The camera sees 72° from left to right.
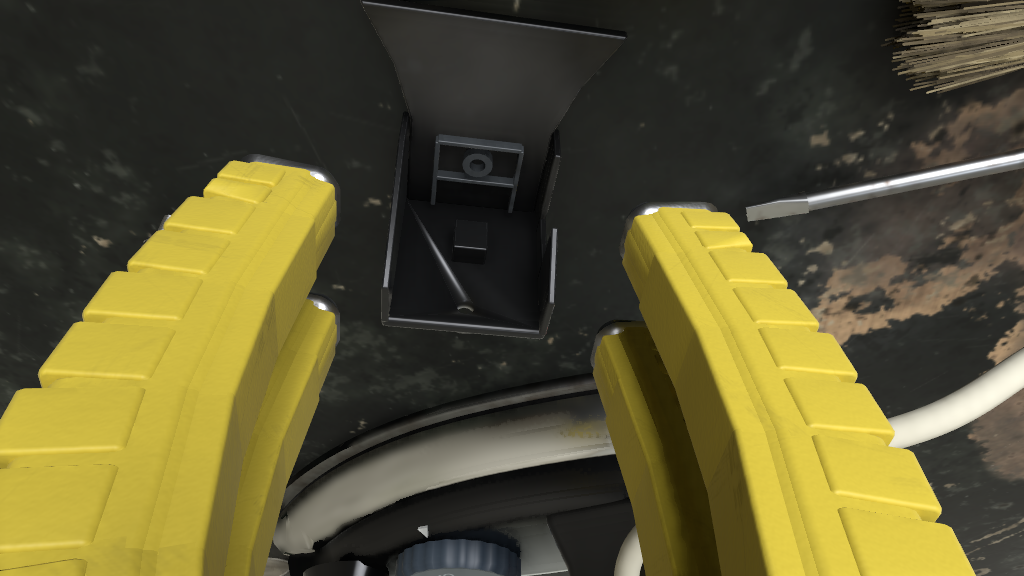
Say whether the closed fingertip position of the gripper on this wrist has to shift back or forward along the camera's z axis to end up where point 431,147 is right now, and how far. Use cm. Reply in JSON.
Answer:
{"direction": "forward", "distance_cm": 4.0}

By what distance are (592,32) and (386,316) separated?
0.272 ft

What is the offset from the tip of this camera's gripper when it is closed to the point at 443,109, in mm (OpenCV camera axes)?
(-10, -45, 31)

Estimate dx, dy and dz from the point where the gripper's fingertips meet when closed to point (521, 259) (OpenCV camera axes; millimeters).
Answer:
(10, -8, 46)

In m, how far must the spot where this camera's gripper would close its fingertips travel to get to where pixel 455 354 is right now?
0.121

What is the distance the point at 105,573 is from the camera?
0.062 metres

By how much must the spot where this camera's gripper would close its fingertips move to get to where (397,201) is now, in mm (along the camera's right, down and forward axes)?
(-20, -21, 23)

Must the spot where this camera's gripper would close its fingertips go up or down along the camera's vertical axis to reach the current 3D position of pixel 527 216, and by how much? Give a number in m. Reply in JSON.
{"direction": "up", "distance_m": 0.021}

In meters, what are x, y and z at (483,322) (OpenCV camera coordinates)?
(-0.007, 0.009, 0.176)

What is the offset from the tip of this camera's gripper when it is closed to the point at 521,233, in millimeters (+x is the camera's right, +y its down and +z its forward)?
(10, -15, 52)

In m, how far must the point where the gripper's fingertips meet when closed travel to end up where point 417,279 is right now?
0.040

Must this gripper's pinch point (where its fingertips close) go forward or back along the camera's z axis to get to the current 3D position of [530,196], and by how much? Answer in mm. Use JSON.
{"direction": "forward", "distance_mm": 53}

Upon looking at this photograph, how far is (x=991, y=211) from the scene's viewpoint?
209 millimetres

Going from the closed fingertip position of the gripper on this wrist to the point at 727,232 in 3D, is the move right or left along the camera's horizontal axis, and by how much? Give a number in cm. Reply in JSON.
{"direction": "right", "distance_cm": 4.8}

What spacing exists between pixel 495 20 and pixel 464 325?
72 millimetres

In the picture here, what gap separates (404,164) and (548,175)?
38 millimetres

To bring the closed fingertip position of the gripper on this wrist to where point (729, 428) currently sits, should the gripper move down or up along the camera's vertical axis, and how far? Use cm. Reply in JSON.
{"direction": "down", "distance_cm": 1.9}

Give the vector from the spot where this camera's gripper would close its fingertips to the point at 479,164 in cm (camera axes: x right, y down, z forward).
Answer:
(-0.1, -3.3, 4.4)

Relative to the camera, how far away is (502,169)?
19.2 centimetres

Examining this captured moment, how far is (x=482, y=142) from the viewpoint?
0.602ft
